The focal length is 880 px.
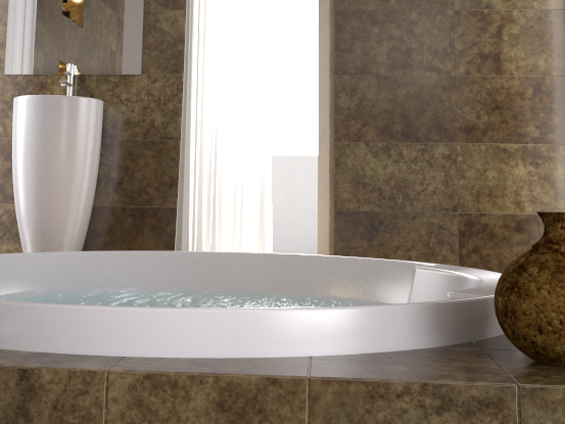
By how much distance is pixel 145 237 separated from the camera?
4755 mm

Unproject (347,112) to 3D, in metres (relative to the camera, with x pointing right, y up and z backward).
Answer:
(0.35, 0.53, -4.69)

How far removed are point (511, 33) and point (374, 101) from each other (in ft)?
2.66

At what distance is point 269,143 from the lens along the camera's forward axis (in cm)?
471

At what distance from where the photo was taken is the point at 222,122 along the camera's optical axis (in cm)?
468

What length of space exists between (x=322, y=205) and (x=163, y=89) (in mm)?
1059

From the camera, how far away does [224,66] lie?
184 inches

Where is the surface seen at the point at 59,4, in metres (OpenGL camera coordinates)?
(-1.24, 1.14, -4.75)

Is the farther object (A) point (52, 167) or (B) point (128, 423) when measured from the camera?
(A) point (52, 167)

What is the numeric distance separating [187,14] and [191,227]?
1.14 metres

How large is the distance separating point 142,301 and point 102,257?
44cm

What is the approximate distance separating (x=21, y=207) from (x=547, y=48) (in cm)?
283

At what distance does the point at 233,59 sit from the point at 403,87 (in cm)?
92

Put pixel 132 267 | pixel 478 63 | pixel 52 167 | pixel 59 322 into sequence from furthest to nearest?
pixel 478 63 → pixel 52 167 → pixel 132 267 → pixel 59 322

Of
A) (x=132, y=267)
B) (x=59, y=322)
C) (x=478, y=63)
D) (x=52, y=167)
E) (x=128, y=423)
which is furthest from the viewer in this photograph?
(x=478, y=63)

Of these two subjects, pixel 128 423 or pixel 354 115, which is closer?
pixel 128 423

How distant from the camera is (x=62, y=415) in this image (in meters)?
1.53

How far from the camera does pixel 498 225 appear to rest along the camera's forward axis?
4660 mm

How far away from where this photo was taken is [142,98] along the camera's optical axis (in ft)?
15.6

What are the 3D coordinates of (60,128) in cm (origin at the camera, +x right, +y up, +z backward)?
(-110, 41, -433)

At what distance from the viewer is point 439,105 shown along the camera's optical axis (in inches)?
184

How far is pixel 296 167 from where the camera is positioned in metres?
7.29
